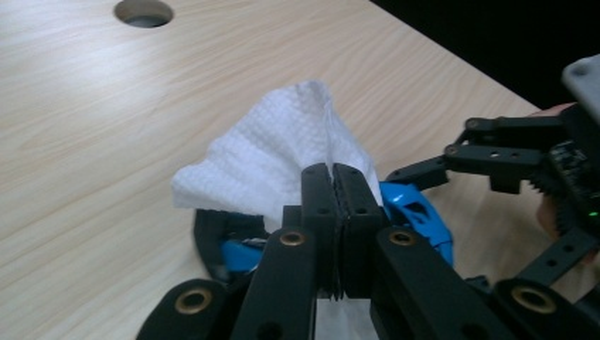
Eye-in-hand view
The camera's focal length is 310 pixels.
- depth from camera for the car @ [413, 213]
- 18.9 cm
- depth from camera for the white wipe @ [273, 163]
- 12.7 cm
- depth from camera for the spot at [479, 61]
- 39.2 cm
